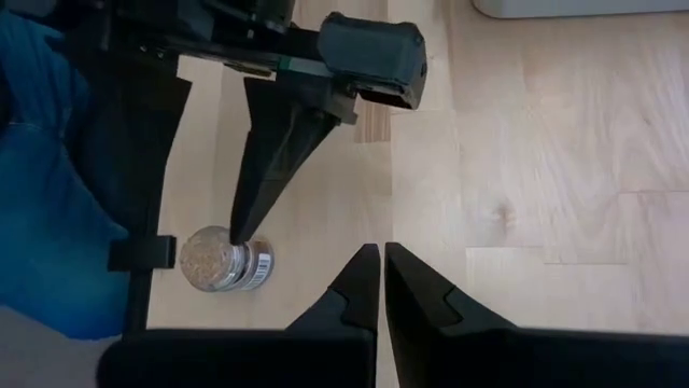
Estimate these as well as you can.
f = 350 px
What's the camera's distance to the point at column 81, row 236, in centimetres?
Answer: 51.6 cm.
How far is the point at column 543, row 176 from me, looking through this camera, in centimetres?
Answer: 22.6 cm.
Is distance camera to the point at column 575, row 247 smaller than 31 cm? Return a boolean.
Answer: True
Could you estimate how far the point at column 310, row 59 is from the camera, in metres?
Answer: 0.132 m.
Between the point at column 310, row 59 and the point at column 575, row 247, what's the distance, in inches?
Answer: 7.6 in.
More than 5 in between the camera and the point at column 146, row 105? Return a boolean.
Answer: True
